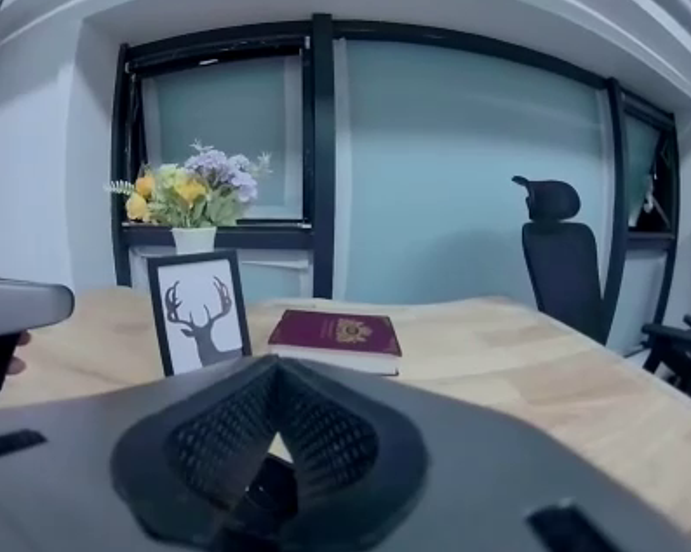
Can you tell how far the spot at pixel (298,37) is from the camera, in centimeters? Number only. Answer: 75.4
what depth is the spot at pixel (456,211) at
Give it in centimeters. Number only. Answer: 112.0
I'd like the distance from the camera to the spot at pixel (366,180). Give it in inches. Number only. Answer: 40.5
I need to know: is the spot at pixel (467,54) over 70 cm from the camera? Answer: yes
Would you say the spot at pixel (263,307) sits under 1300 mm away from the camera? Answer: yes
